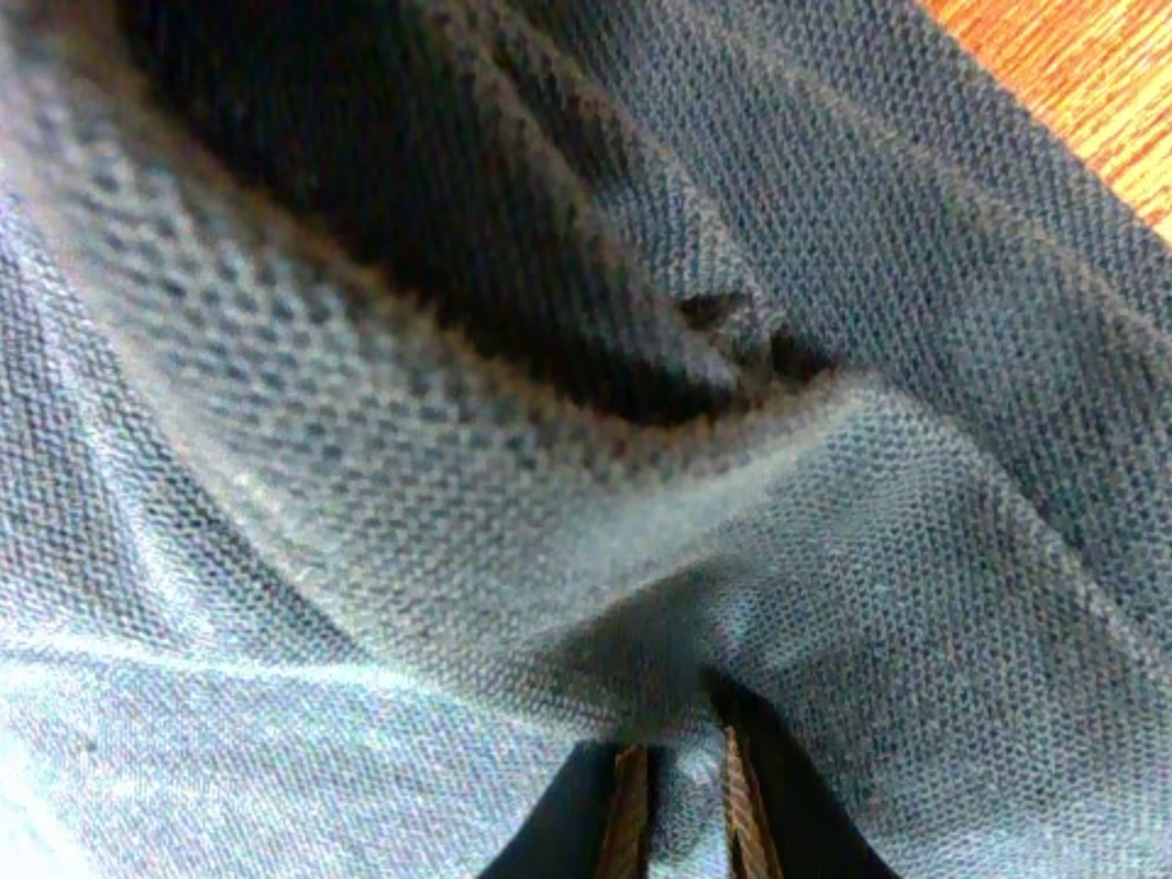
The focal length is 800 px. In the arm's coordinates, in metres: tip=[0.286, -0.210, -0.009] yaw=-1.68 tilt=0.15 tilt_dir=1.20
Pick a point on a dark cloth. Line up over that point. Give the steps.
Dark cloth: pixel (567, 352)
Spot straight below the gripper: (701, 727)
Gap right in the picture ≈ -0.011 m
Gap up in the picture ≈ 0.049 m
Picture right, in the arm's axes = (cos(yaw), sin(yaw)) = (cos(-1.68), sin(-1.68)) = (-0.109, -0.994)
Picture up, in the arm's axes = (-sin(yaw), cos(yaw)) = (0.994, -0.109)
Move = gap right × picture right + gap up × picture up = -0.011 × (-0.109, -0.994) + 0.049 × (0.994, -0.109) = (0.050, 0.006) m
Target = tip + move = (0.286, -0.210) + (0.050, 0.006) = (0.336, -0.204) m
Length of the move = √(0.050² + 0.006²) = 0.050 m
Already lined up (within 0.02 m)? 0.050 ≥ 0.02, so no
